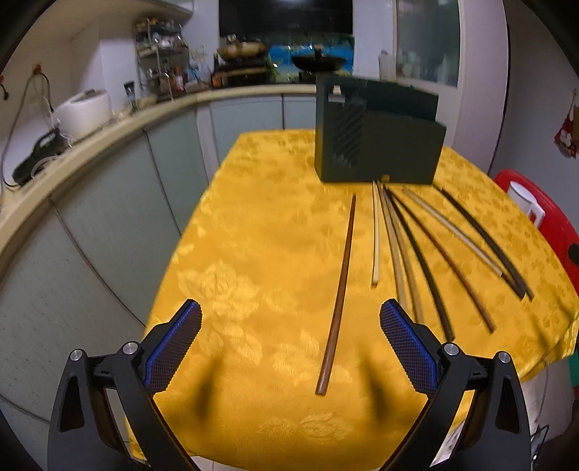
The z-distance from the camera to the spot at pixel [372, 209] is 27.6 cm.
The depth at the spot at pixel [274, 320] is 16.7 cm.
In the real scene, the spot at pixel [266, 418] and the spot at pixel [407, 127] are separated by 36.6 cm, point to point.
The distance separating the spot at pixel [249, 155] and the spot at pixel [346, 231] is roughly 28.0 cm.
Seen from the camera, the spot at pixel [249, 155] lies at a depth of 42.3 cm.
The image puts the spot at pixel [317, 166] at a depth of 34.9 cm.
